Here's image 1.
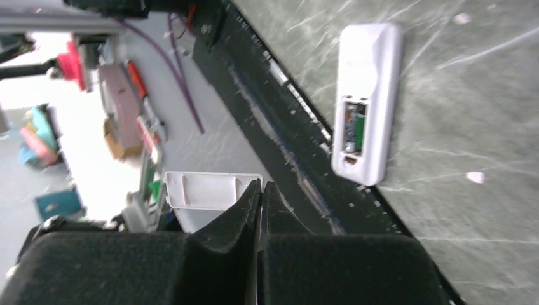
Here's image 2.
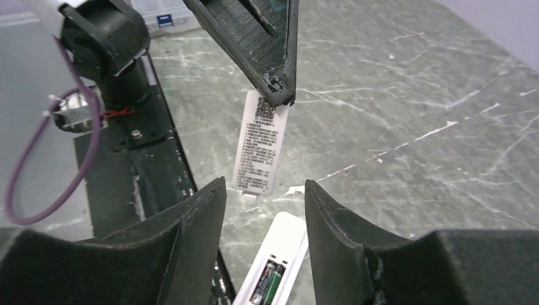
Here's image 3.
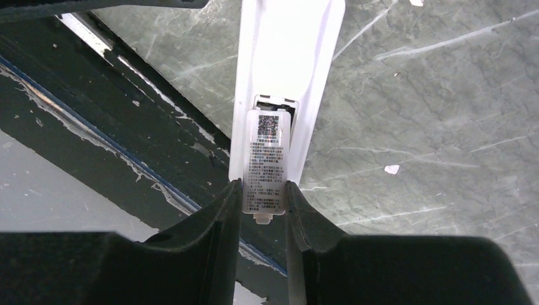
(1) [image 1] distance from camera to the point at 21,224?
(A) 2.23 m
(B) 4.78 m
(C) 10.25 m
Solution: (A) 2.23 m
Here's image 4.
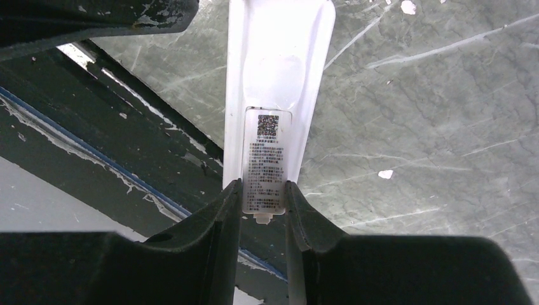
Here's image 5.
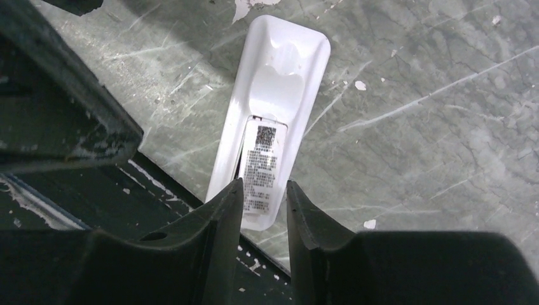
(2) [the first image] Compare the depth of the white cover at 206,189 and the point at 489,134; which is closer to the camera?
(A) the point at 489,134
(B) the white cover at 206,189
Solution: (B) the white cover at 206,189
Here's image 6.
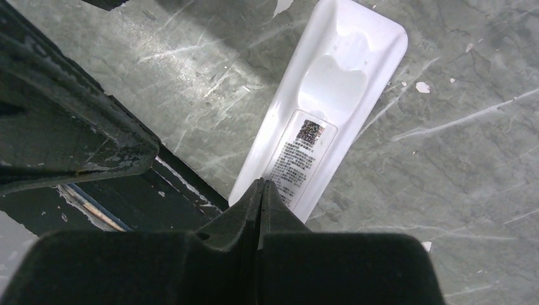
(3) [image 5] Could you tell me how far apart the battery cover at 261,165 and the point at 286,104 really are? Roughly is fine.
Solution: 0.04 m
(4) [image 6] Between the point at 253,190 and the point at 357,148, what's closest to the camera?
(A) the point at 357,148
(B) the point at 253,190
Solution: (B) the point at 253,190
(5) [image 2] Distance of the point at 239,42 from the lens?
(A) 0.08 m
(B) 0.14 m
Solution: (B) 0.14 m
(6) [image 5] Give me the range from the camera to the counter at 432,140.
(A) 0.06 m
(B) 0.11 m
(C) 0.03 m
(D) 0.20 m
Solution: (D) 0.20 m
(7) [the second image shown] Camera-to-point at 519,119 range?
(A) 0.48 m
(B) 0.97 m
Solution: (A) 0.48 m
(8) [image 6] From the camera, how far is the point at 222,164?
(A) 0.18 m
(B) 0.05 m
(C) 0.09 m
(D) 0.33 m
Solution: (A) 0.18 m
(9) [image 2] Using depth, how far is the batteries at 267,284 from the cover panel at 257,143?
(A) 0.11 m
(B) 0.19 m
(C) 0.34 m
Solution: (B) 0.19 m
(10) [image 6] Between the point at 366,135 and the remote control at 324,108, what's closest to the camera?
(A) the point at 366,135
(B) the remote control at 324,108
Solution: (B) the remote control at 324,108
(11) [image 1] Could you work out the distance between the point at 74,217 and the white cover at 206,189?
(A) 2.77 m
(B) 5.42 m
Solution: (A) 2.77 m
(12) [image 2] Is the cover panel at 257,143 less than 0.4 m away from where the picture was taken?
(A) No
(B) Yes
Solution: (B) Yes
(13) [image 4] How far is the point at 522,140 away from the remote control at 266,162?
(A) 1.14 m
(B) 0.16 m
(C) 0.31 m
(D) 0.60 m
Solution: (B) 0.16 m
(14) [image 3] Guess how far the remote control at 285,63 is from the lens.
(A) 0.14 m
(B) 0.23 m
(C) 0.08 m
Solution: (A) 0.14 m
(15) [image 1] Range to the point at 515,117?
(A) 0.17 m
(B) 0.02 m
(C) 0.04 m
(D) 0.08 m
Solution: (A) 0.17 m
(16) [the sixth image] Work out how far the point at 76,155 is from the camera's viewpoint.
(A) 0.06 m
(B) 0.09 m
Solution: (A) 0.06 m
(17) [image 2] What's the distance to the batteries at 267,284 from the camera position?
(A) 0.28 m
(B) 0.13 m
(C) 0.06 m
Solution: (A) 0.28 m
